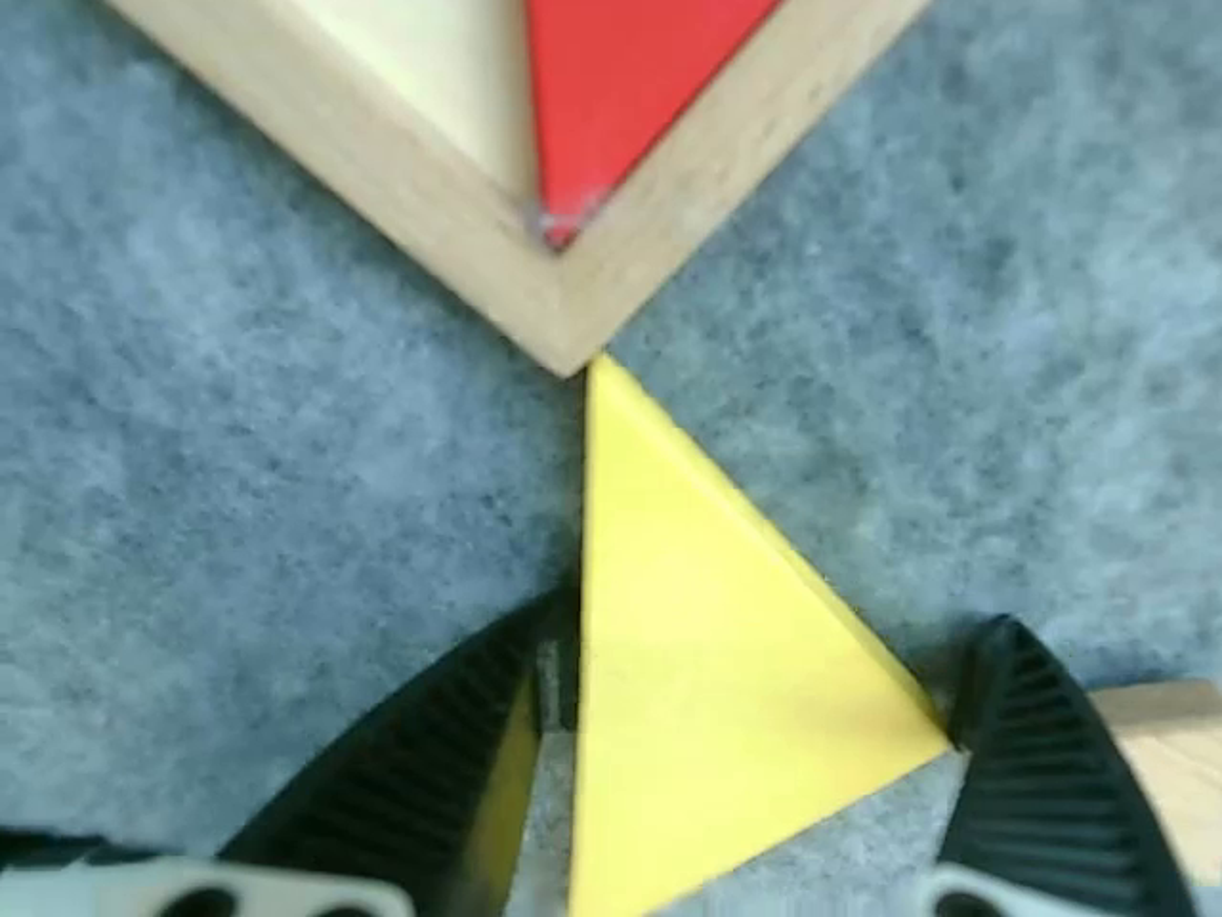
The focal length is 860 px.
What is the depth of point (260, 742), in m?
0.127
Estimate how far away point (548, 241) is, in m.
0.084
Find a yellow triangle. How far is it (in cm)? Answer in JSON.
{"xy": [745, 707], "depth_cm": 10.7}
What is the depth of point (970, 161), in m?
0.086
